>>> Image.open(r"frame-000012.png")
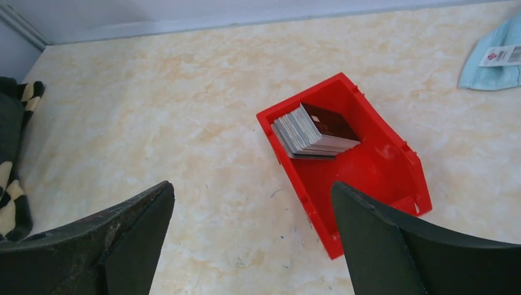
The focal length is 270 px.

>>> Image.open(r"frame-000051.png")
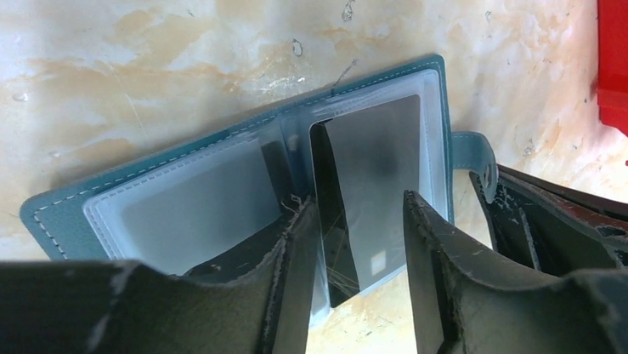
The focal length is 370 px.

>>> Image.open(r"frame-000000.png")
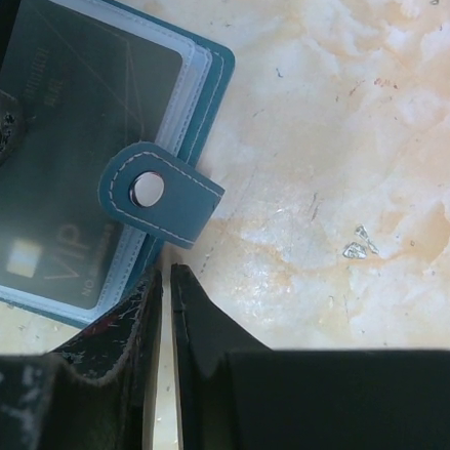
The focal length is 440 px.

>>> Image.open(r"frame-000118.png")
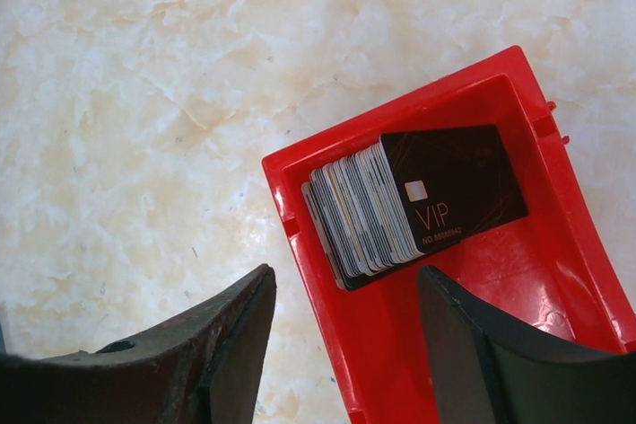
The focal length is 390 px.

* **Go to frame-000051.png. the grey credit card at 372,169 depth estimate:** 0.150 m
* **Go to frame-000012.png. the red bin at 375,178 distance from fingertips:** 0.236 m
